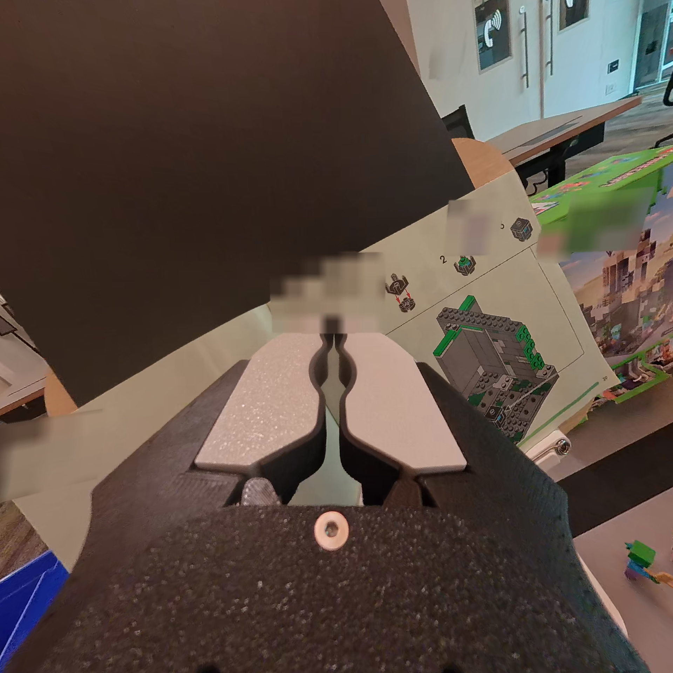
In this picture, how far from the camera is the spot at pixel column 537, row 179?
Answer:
about 2.84 m
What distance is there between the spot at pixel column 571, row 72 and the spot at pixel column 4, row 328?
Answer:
about 8.34 m
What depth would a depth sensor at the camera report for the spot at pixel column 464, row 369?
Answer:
about 0.19 m
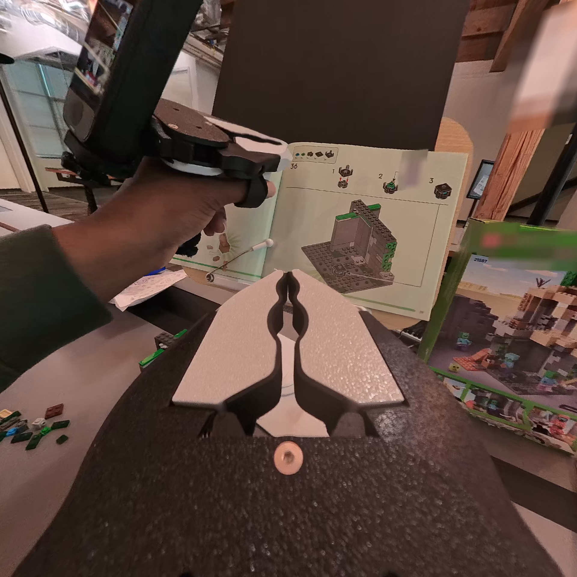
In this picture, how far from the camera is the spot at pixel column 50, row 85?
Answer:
about 4.95 m
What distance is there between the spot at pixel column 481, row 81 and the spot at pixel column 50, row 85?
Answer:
about 8.37 m
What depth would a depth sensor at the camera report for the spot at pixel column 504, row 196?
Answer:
about 1.89 m
